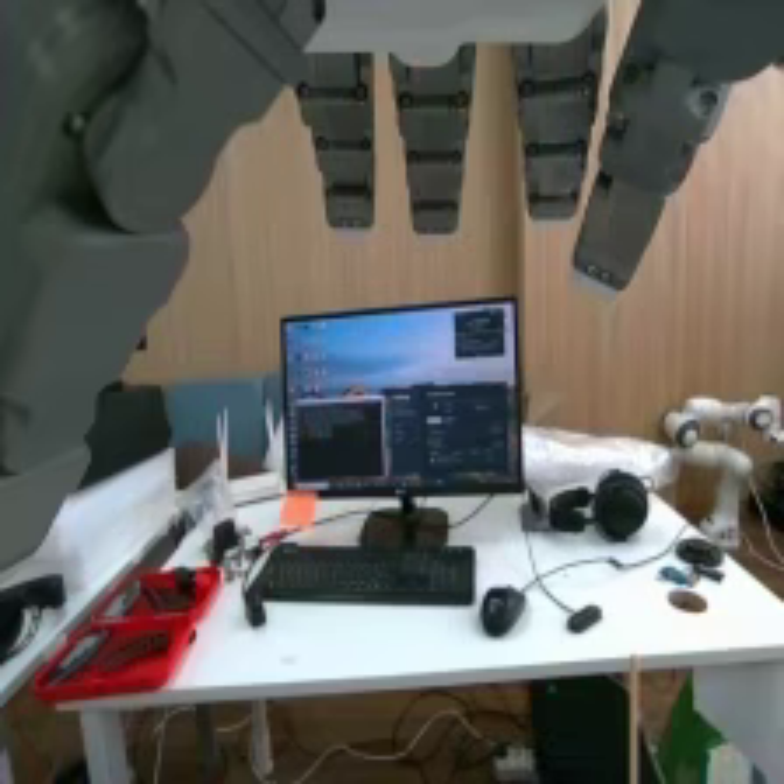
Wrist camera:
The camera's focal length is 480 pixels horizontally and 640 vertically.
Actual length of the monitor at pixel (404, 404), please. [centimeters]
53.5 centimeters.

